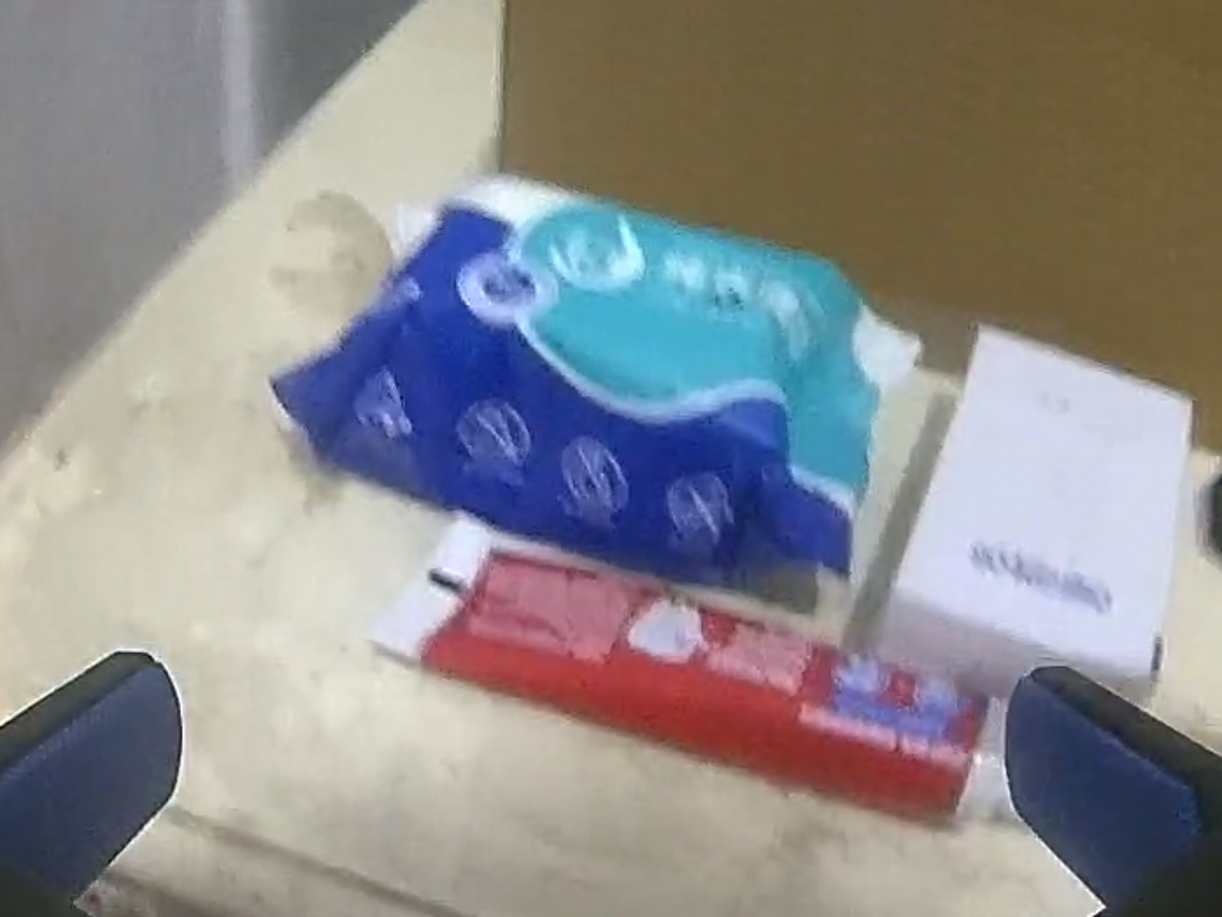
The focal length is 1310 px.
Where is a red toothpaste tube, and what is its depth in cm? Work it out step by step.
Location: (546, 639)
Opposite edges: (686, 747), (728, 613)
Apparent span = √((728 − 686)² + (747 − 613)²) = 140 px
Physical span ≈ 2.7 cm
Depth = focal length × physical span ÷ apparent span = 1310 × 2.7 ÷ 140 = 25.3 cm
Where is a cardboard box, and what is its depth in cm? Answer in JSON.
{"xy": [1207, 125], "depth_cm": 29.5}
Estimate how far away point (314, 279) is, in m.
0.339
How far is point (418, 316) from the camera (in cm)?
28.1
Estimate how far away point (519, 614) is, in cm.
25.0
